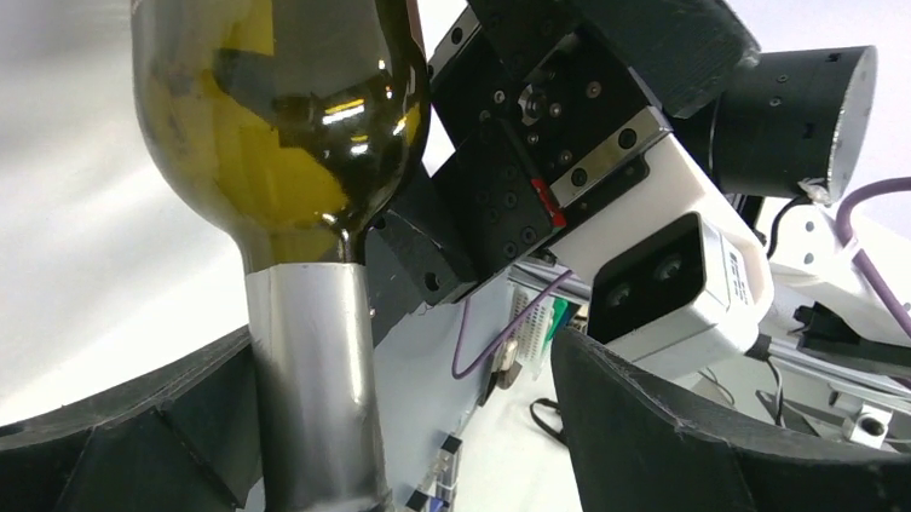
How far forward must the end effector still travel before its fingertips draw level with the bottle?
About 0.3 inches.
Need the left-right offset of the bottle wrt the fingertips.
0.9 inches left.
